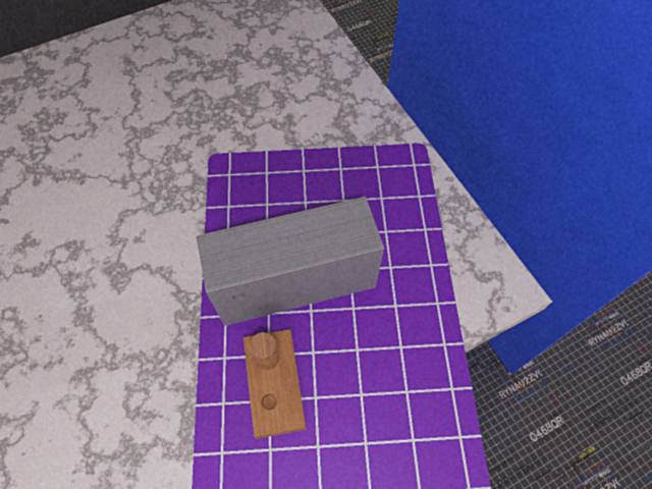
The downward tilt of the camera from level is 63 deg.
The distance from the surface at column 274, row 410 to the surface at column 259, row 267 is 148 millimeters.
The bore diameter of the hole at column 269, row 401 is 16 millimeters.
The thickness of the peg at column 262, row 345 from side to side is 26 millimeters.
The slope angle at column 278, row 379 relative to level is 0 deg.
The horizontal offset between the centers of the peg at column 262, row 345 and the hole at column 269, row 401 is 46 millimeters.
